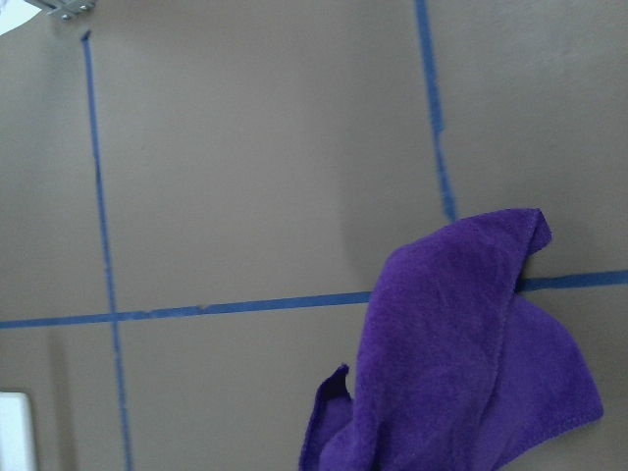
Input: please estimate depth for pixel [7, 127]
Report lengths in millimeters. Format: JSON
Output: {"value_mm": 630}
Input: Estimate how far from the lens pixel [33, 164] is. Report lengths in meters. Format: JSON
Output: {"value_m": 0.604}
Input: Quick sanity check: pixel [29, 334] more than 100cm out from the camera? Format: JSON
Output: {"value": false}
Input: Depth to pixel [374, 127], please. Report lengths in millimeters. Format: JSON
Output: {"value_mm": 403}
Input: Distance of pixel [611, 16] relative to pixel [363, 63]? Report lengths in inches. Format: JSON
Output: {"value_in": 7.5}
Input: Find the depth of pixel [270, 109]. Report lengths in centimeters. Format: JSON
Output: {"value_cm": 44.9}
